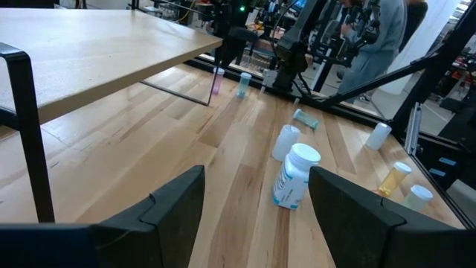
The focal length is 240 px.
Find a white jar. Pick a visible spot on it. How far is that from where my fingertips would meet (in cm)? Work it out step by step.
Where the fingertips would meet: pixel (262, 178), depth ≈ 11.0 cm
White jar: pixel (303, 157), depth ≈ 30.0 cm
Forward = object depth − fingertip depth = 30.0 − 11.0 = 19.0 cm
Right of the fingertips ≈ 6.9 cm
Down from the fingertips ≈ 0.7 cm
Distance = √(forward² + right² + down²) = √(19.0² + 6.9² + 0.7²) = 20.2 cm
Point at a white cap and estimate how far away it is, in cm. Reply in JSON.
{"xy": [419, 190], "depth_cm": 35.5}
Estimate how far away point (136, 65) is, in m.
0.228
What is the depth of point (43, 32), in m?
0.239
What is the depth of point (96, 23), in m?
0.315
